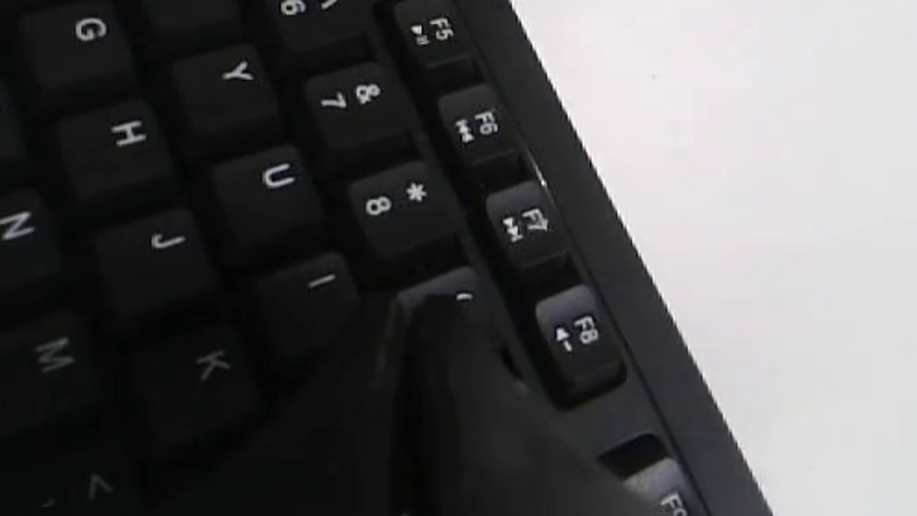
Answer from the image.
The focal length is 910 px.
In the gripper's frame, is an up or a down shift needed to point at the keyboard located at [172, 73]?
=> up
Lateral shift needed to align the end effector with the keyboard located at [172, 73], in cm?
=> 3.6cm to the left
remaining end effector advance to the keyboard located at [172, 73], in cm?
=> 3.9cm
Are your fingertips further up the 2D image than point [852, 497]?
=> yes
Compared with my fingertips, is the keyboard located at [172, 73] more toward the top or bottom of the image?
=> top
